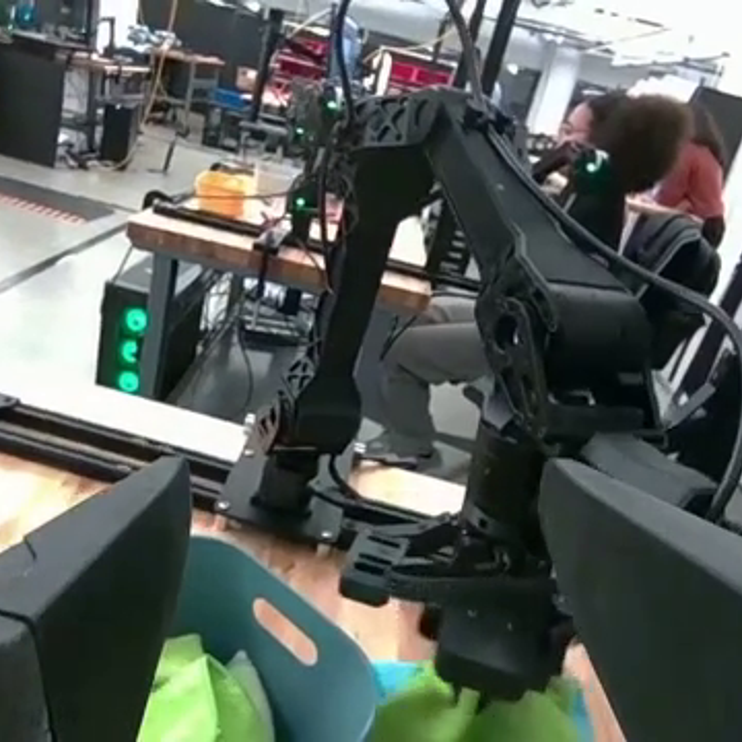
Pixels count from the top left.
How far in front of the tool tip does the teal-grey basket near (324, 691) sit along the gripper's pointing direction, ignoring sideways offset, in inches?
about 9.0 inches
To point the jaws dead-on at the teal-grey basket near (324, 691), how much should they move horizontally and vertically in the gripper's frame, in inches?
left 0.2 inches / down 10.8 inches
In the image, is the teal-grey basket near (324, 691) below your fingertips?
yes
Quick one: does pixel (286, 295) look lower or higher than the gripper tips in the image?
higher
